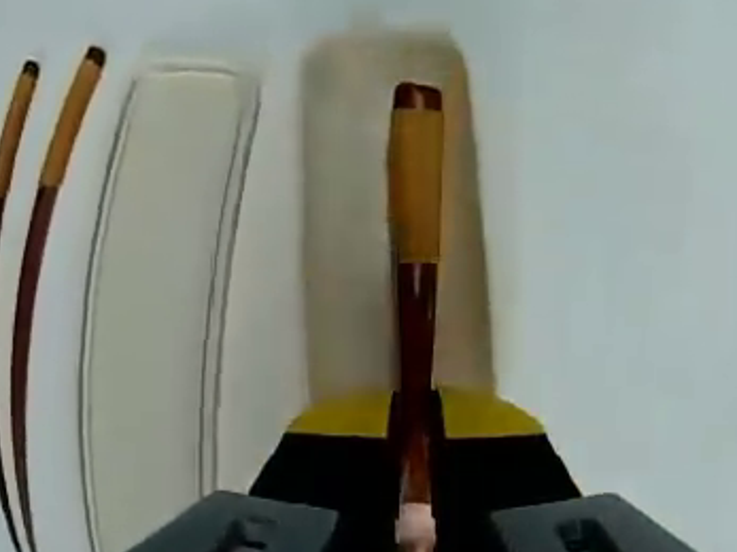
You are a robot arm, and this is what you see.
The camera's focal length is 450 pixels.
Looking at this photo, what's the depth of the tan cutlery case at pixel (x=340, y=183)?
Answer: 142 mm
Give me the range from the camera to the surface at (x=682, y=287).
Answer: 140 mm
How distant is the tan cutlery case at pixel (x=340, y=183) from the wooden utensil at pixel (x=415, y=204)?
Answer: 29 mm
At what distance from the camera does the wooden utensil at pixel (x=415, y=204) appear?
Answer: 126 mm
